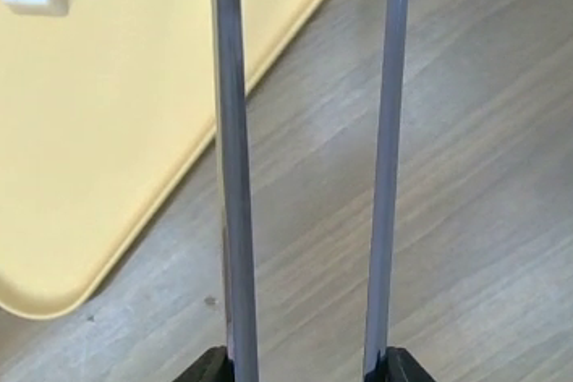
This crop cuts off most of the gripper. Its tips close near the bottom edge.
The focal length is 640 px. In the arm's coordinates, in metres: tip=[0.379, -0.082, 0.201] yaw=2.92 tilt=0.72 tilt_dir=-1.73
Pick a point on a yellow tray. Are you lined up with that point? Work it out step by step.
Yellow tray: at (21, 140)
Where the gripper would land if lowered straight down: (340, 265)
Error right in the image ≈ -0.162 m
Error up in the image ≈ 0.066 m
Image right, in the arm's axes = (cos(yaw), sin(yaw)) = (cos(2.92), sin(2.92)) = (-0.976, 0.220)
Image up, in the arm's axes = (-sin(yaw), cos(yaw)) = (-0.220, -0.976)
Move = error right * image right + error up * image up = -0.162 * (-0.976, 0.220) + 0.066 * (-0.220, -0.976) = (0.144, -0.100) m
New position = tip + move = (0.379, -0.082) + (0.144, -0.100) = (0.523, -0.182) m
Length of the move = sqrt(0.144^2 + (-0.100)^2) = 0.175 m
Lined up (within 0.02 m)? 0.175 >= 0.02, so no
